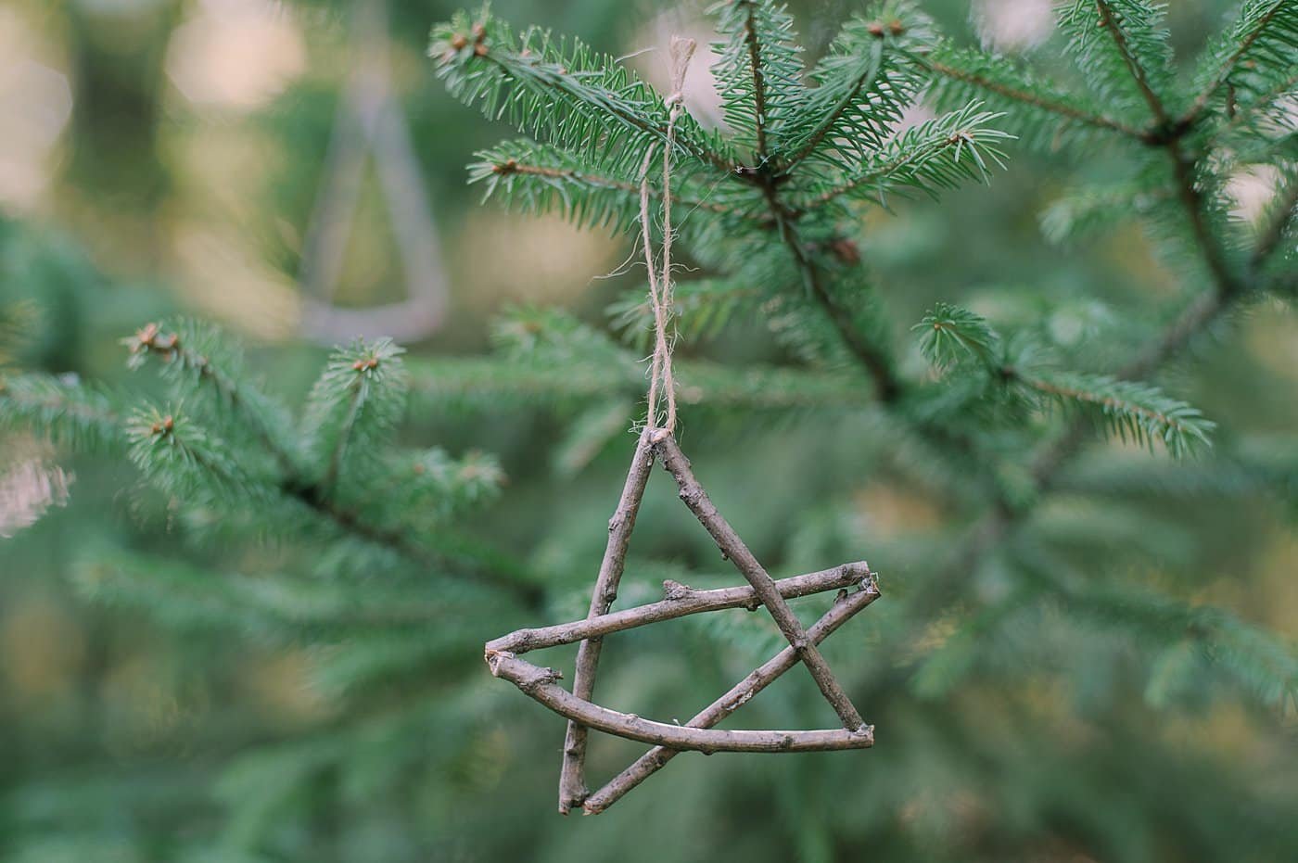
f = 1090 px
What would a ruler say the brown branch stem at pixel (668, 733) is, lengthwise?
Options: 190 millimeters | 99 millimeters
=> 99 millimeters
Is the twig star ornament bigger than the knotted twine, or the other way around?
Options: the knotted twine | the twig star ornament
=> the twig star ornament
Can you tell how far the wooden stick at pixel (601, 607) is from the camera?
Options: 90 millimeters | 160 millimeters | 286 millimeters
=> 286 millimeters
